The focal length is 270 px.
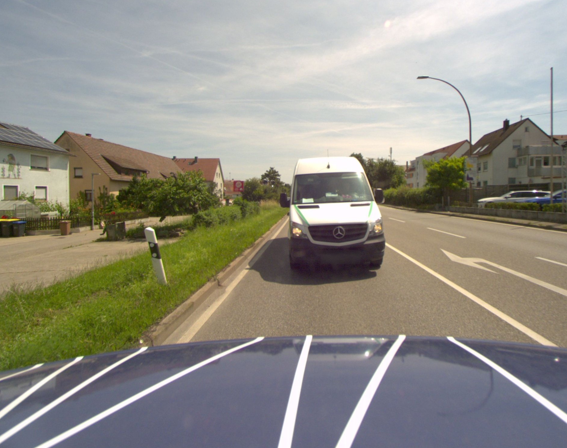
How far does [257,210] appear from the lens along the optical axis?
28.2 metres

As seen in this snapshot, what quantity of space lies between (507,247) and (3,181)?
33335mm

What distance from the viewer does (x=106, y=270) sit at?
8100 mm

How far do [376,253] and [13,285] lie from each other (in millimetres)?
9349

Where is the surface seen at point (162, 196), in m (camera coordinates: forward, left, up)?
(14.84, 6.12, 1.50)

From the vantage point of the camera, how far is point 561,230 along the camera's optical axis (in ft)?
30.8

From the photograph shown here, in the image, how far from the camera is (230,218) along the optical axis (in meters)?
18.7

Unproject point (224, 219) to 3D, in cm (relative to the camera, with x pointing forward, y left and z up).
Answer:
(1707, 343, 35)

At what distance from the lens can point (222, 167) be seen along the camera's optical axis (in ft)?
244

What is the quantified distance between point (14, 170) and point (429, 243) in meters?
31.7

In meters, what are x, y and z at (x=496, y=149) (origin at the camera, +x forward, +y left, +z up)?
(35.03, -30.06, 10.40)

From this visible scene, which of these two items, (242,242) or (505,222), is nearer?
(242,242)

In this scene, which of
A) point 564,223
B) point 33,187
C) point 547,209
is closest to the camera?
point 564,223

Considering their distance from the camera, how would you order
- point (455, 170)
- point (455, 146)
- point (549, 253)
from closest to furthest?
point (549, 253) → point (455, 170) → point (455, 146)

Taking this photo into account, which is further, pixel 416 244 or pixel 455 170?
pixel 455 170

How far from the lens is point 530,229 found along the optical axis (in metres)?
10.7

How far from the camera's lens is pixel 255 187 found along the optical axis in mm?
46266

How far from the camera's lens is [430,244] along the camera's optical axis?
8642mm

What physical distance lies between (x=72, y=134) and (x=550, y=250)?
1783 inches

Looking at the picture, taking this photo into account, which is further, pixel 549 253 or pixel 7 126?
pixel 7 126

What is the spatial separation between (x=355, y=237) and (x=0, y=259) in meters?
14.7

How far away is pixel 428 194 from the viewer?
23958 millimetres

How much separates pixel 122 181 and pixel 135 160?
324 inches
